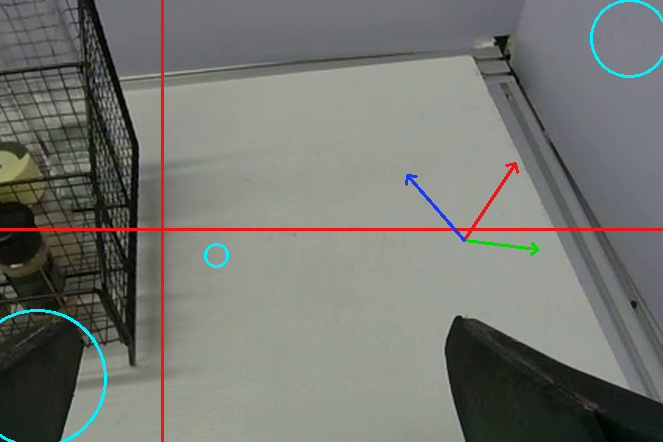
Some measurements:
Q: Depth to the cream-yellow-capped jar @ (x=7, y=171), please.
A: 44.8 centimetres
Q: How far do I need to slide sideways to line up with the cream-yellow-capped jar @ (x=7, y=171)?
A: left 18.6 centimetres
